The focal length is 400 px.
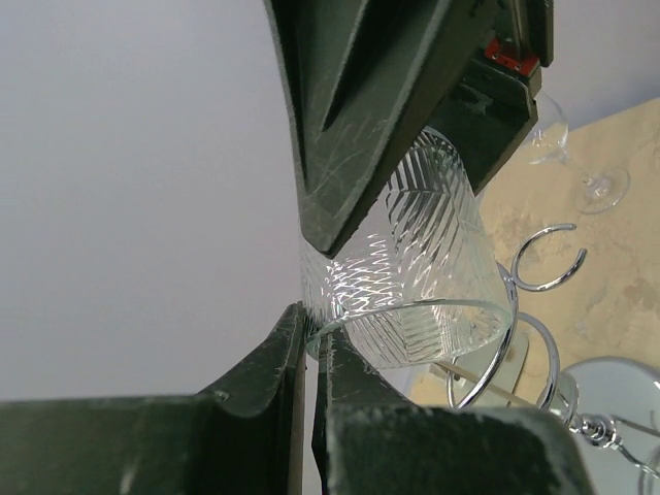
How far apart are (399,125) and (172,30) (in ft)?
2.018

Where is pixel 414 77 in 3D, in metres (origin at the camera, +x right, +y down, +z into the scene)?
(0.018, -0.041, 0.094)

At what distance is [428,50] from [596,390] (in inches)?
15.83

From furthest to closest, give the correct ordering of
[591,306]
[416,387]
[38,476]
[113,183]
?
[416,387] > [113,183] > [591,306] > [38,476]

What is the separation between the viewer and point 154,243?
1.807 ft

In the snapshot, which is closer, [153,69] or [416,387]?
[153,69]

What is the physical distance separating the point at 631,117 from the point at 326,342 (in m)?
0.617

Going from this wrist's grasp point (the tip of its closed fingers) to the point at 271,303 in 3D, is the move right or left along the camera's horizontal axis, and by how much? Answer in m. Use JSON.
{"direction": "left", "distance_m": 0.089}

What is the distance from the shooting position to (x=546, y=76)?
592 millimetres

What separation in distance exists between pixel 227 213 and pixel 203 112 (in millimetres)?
154

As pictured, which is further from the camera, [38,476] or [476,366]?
[476,366]

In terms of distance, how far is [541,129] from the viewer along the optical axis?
0.459 meters

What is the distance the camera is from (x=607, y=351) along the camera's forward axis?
405mm

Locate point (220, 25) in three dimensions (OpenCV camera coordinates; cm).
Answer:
(-17.9, -34.6, 61.1)

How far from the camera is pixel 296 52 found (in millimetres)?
118

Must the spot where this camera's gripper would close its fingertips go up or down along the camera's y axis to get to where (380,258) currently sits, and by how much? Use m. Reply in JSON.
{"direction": "up", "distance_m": 0.022}

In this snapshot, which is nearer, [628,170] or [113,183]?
[628,170]

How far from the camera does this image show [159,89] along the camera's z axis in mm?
565

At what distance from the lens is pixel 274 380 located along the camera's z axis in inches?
3.23

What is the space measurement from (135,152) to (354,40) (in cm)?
53.4

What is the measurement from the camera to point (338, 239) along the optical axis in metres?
0.115

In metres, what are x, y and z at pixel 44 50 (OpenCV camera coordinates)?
(-0.372, -0.256, 0.507)

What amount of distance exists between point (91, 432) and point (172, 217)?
0.575m

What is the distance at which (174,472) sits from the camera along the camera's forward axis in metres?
0.029

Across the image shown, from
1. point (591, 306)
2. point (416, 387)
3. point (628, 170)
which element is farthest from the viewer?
point (416, 387)

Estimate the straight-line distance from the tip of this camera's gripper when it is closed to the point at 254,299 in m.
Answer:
0.463

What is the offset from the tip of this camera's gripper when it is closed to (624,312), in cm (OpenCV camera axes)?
(30.5, 4.0, 26.2)
